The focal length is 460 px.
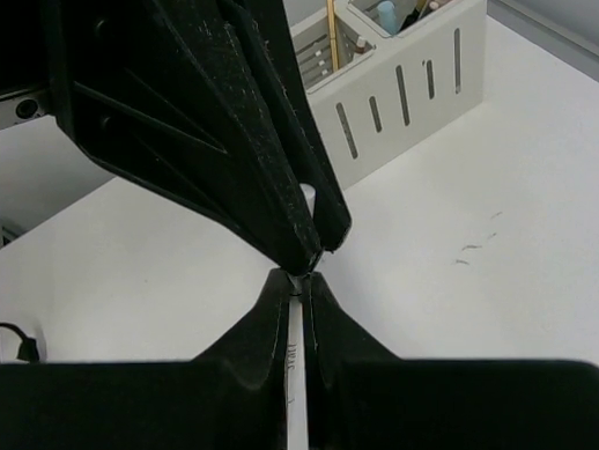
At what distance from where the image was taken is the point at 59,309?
520 mm

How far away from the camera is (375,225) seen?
44.8 centimetres

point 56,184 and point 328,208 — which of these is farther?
point 56,184

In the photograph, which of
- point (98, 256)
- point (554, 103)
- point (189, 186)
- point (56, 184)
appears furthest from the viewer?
point (56, 184)

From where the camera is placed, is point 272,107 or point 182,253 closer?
point 272,107

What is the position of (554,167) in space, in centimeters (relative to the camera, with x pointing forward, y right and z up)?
(42.0, 23.9, 5.4)

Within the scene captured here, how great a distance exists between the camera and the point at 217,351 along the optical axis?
0.086 meters

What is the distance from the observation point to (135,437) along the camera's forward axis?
0.031 meters

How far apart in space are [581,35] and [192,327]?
550 millimetres

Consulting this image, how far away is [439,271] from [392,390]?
38.9 cm

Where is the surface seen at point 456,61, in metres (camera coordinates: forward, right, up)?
(0.422, 0.148, 0.154)

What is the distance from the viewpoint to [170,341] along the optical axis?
452 mm

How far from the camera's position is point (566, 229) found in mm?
386

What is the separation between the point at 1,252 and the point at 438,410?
0.698 meters

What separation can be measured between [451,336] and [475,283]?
2.00 inches

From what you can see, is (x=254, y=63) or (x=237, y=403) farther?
(x=254, y=63)

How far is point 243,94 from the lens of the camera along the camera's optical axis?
0.104 m

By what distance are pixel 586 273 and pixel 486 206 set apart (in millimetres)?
100

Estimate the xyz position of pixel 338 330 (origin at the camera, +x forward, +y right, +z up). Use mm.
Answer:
(95, 8, -22)

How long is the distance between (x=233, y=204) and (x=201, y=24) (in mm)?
46

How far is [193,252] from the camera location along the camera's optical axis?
50.0 centimetres

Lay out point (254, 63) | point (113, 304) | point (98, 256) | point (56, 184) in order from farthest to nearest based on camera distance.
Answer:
1. point (56, 184)
2. point (98, 256)
3. point (113, 304)
4. point (254, 63)

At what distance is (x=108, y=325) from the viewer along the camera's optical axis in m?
0.486
